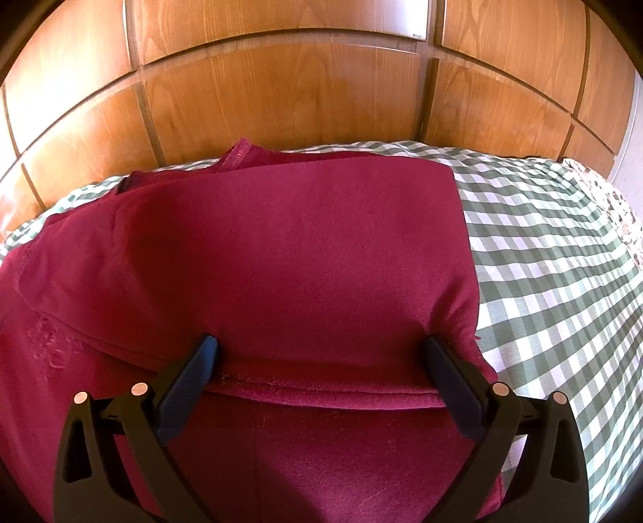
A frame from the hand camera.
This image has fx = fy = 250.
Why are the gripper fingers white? They aren't white; they're black.
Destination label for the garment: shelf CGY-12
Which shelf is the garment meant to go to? Shelf CGY-12
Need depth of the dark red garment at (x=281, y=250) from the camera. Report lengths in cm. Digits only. 11.4
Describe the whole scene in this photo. A dark red garment lies folded on a surface covered with green and white checked fabric, with two black gripper fingers reaching over it. Behind it is a glossy wooden board divided into panels by grooves.
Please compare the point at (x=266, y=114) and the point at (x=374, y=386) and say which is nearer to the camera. point at (x=374, y=386)
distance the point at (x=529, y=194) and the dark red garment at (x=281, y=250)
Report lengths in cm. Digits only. 29.9
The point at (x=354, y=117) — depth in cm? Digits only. 29.0
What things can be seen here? A dark red garment, a checked cloth, a panelled wooden board, a bit of patterned fabric at the right and two black gripper fingers.
